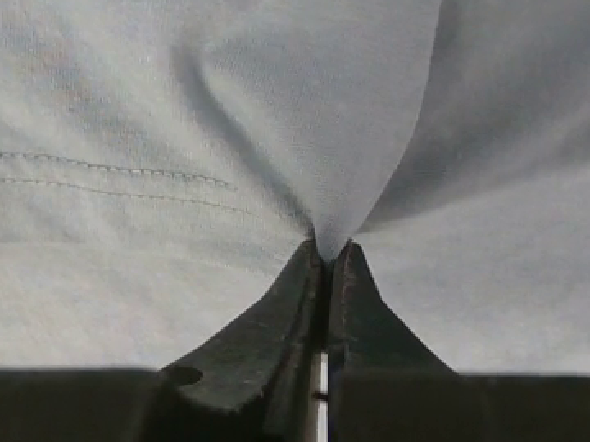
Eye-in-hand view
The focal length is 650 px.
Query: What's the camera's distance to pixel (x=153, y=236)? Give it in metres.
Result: Approximately 0.169 metres
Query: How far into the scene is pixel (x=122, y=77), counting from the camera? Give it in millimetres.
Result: Approximately 143 millimetres
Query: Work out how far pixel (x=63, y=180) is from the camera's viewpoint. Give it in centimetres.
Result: Approximately 16.0 centimetres
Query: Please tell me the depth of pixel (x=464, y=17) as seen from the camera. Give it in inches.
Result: Approximately 5.1 inches
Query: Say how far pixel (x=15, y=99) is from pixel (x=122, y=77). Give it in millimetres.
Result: Approximately 26 millimetres
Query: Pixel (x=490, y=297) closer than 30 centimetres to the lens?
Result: Yes
